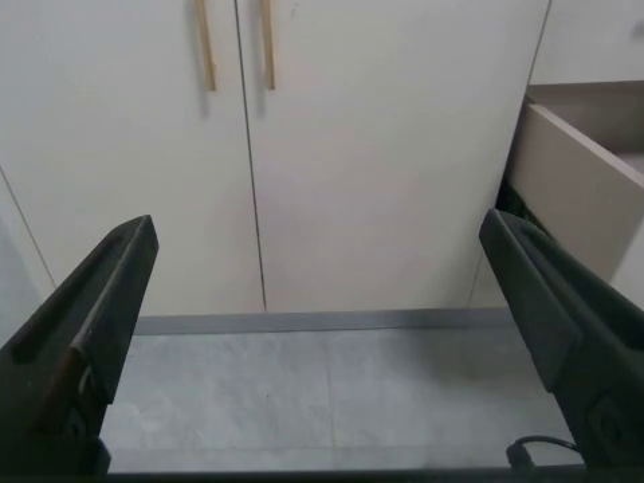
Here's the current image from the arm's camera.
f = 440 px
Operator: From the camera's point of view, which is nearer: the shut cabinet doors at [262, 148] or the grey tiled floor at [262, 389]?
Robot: Should be the shut cabinet doors.
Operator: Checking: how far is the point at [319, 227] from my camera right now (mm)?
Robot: Somewhere near 767 millimetres.
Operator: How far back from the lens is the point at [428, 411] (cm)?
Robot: It's about 84.5 centimetres away.
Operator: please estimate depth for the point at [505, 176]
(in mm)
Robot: About 765 millimetres.
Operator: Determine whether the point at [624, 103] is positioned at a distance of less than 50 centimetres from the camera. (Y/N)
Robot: N
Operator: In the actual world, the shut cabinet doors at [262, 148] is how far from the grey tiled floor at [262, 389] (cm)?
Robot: Estimated: 48.9 centimetres.
